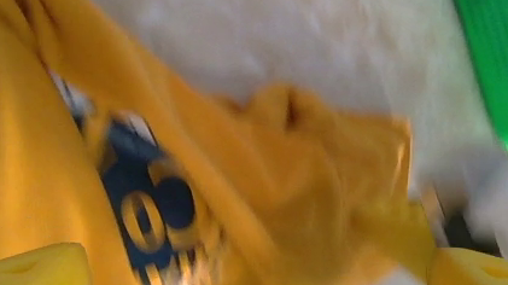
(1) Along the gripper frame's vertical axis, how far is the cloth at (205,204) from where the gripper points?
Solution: down by 8.4 cm
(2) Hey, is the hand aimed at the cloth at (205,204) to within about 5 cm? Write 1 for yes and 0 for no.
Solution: 0
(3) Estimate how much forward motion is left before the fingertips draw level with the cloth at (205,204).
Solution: 12.5 cm
